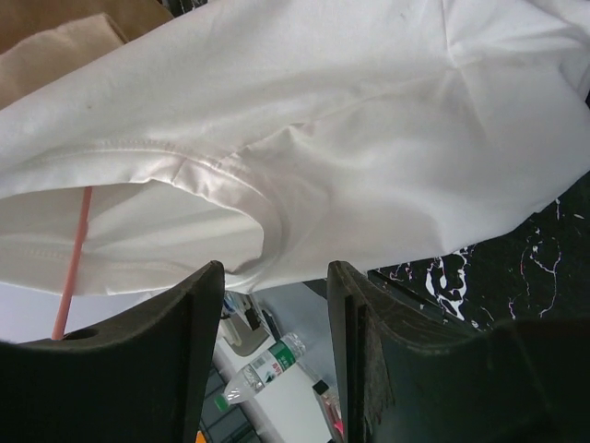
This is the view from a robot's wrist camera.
camera to the spot at pixel 265,384 longer than camera to the spot at pixel 294,113? -> Yes
Can you tell how far the spot at pixel 162,38 is from the camera? In centimeters, please. Round it. Tell me briefly. -> The spot at pixel 162,38 has a depth from the camera of 15 centimetres.
What distance is the spot at pixel 322,365 from the camera at? In centimeters, please. Round it. Tell me briefly. -> The depth of the spot at pixel 322,365 is 81 centimetres.
